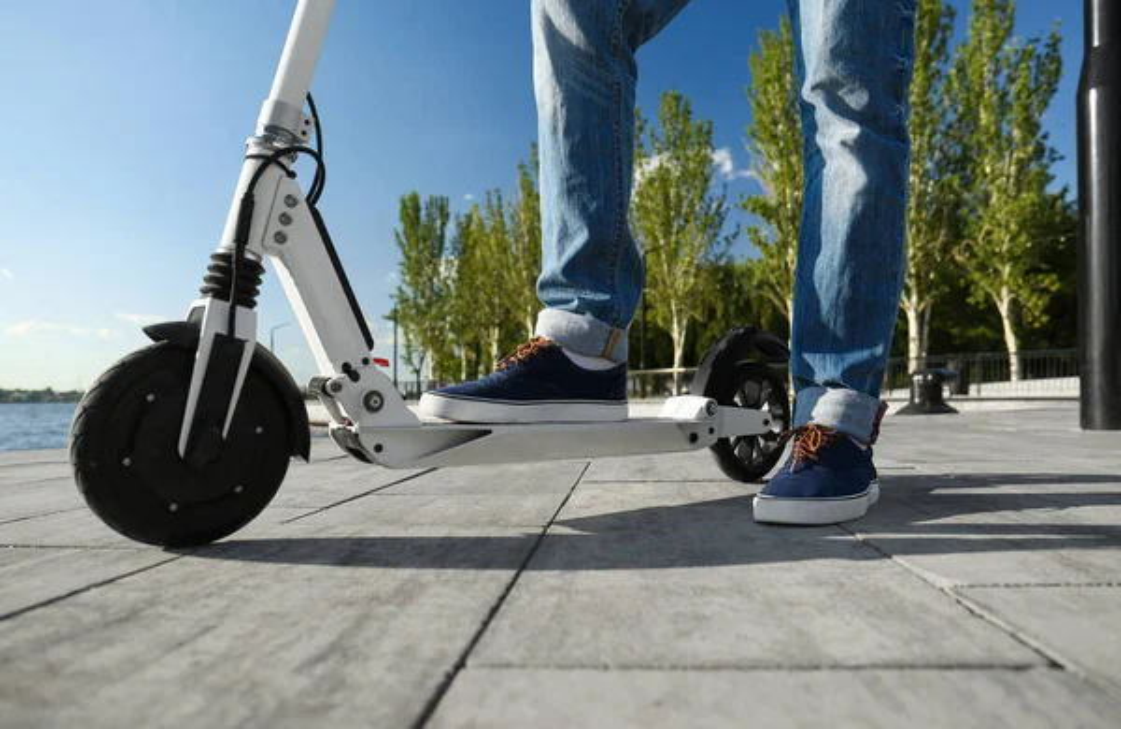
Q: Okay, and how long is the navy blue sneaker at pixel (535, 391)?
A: About 0.28 metres.
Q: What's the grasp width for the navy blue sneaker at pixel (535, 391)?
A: Roughly 0.11 metres.
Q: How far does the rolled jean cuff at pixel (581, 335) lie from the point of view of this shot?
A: 1.30 metres or so.
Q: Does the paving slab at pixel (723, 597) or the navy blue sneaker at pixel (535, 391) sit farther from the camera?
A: The navy blue sneaker, by depth.
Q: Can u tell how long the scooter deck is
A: It's 0.56 metres long.
